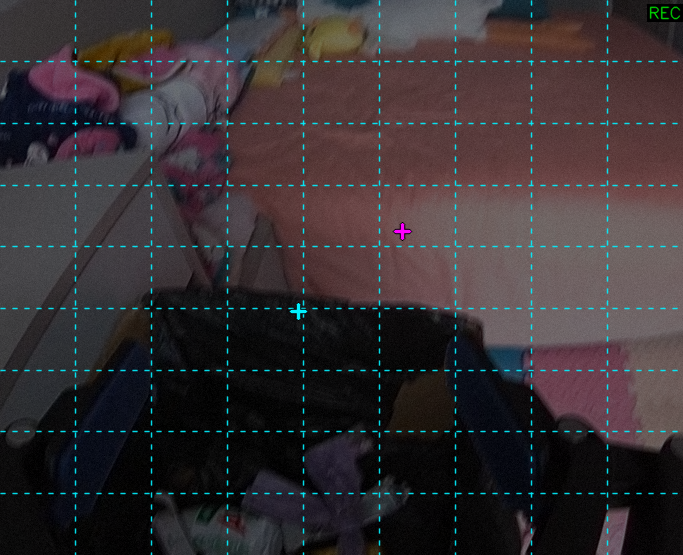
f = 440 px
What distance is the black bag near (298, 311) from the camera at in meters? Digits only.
0.371
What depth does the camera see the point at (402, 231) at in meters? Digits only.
0.820
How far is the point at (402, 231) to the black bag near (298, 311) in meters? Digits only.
0.488
